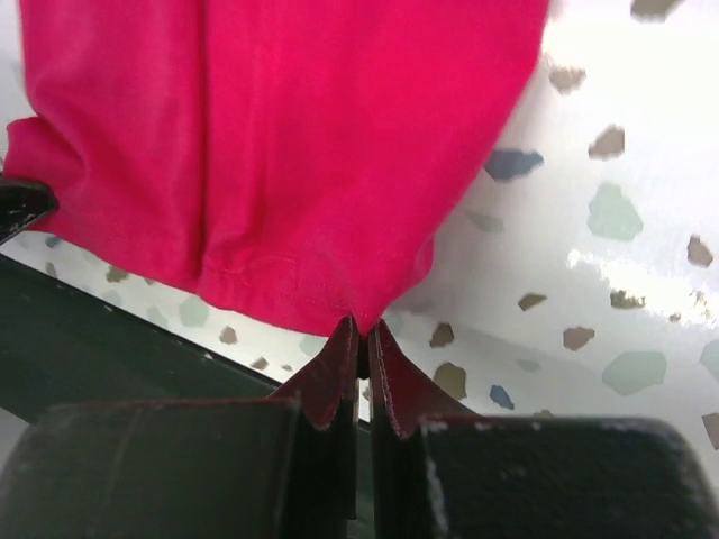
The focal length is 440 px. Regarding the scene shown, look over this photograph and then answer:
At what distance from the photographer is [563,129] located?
14.1 centimetres

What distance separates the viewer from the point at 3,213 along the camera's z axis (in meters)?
0.186

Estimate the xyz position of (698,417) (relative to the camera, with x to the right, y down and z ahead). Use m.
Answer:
(0.113, 0.048, 0.150)

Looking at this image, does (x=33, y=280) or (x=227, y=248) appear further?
(x=33, y=280)

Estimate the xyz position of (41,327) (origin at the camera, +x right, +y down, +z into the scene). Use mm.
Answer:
(-195, 30, 260)

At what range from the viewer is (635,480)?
0.030 m

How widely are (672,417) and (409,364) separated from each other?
11.3 cm

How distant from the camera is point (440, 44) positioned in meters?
0.141

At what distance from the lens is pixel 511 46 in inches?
5.33

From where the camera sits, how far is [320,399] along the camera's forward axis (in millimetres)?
81

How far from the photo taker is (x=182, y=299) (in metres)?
0.218

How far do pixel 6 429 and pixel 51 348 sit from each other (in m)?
0.090

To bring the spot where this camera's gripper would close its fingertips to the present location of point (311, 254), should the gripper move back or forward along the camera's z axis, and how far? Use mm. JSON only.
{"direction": "forward", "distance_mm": 21}

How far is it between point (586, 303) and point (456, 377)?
2.24 inches

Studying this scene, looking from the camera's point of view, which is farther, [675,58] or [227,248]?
[227,248]

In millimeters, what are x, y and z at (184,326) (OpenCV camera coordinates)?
(-93, 25, 223)

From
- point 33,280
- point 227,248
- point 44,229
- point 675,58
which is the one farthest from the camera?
point 33,280

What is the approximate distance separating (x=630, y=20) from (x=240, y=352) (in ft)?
0.648

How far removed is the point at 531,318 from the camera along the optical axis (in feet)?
0.528

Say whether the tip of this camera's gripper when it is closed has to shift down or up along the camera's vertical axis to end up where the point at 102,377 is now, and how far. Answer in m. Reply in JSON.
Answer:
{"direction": "down", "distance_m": 0.040}

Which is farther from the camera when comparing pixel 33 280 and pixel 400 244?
pixel 33 280

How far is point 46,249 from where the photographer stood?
24.4 cm

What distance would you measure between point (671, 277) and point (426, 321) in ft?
0.277

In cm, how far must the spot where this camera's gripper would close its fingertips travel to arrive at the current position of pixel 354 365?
4.6

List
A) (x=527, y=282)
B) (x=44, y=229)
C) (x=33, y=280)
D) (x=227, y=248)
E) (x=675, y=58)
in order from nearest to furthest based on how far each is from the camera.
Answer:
(x=675, y=58) → (x=527, y=282) → (x=227, y=248) → (x=44, y=229) → (x=33, y=280)

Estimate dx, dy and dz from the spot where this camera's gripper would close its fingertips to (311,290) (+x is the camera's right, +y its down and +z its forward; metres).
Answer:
(-0.021, -0.012, 0.026)

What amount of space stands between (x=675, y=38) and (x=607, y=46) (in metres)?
0.017
